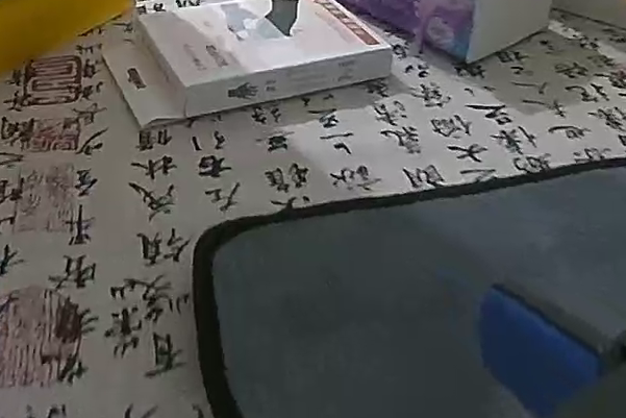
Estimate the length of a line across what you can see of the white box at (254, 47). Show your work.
Real span ≈ 15.1 cm
Endpoints: (114, 76), (363, 25)
Span in pixels = √((363 - 114)² + (76 - 25)²) = 254 px
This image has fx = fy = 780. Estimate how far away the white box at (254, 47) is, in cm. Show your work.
Depth = focal length · real span / span in pixels = 780 · 15.1 / 254 = 46.4 cm
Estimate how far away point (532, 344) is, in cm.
11.4
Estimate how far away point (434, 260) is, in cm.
30.9
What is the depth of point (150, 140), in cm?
40.2
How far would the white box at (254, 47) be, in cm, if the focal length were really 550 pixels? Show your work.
Depth = focal length · real span / span in pixels = 550 · 15.1 / 254 = 32.7 cm
